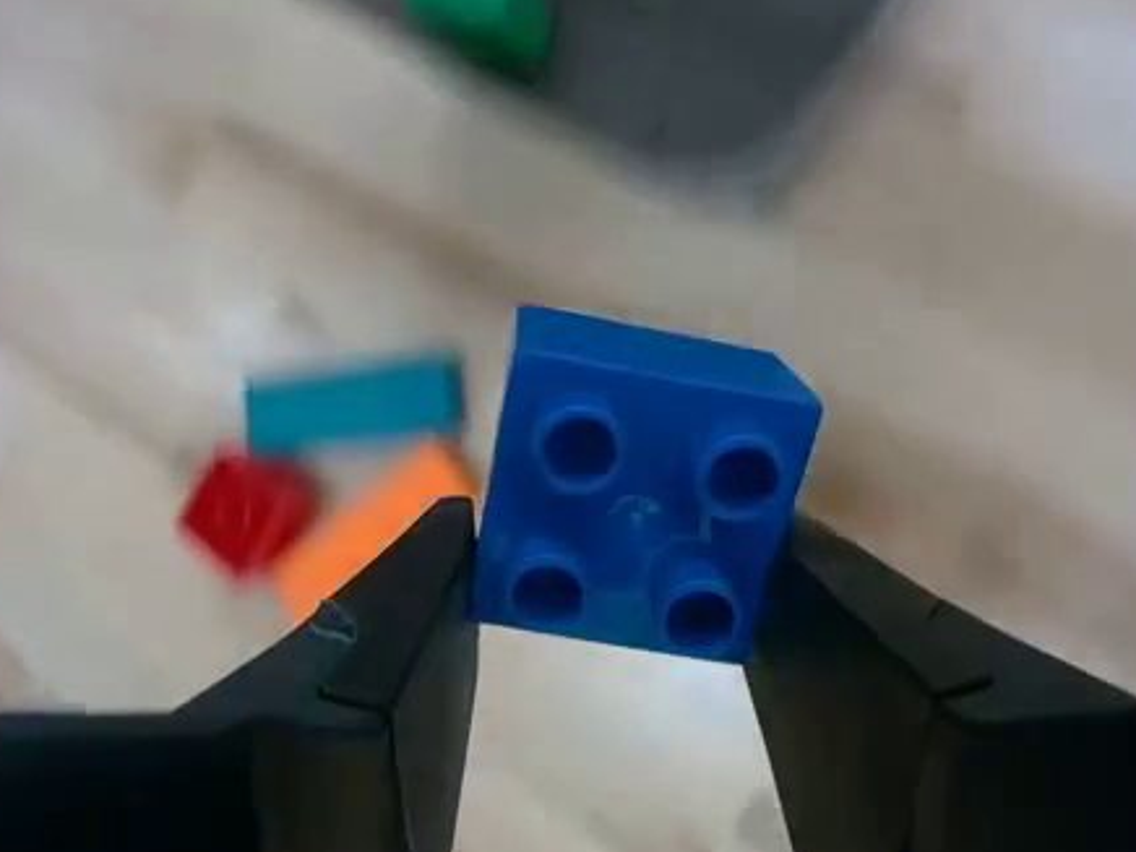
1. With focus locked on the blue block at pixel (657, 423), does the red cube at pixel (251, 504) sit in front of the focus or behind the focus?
Behind the focus.
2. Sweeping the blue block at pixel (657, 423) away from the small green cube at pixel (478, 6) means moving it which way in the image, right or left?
Right.
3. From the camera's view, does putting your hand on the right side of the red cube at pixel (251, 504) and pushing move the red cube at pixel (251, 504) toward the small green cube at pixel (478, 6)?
No.
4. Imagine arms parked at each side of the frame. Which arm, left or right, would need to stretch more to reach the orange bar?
Right.
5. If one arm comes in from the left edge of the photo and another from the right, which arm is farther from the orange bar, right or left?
Right.
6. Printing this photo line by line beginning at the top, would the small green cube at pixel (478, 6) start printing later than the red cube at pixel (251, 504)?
No.
